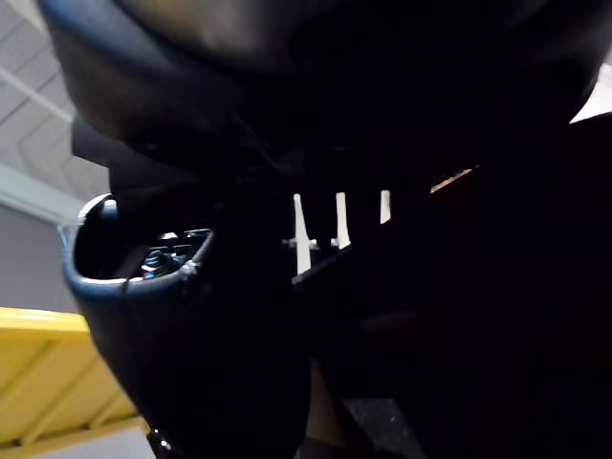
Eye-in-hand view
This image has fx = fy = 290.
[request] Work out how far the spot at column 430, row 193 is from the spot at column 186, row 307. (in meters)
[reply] About 0.06 meters, straight-line.
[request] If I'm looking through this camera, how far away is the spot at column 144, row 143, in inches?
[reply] Maybe 2 inches.
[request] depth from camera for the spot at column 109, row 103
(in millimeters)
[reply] Estimated at 49 millimeters.
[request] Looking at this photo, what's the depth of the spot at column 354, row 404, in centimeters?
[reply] Looks like 6 centimeters.
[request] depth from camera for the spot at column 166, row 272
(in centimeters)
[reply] 5 centimeters from the camera.
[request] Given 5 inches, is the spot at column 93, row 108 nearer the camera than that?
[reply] Yes
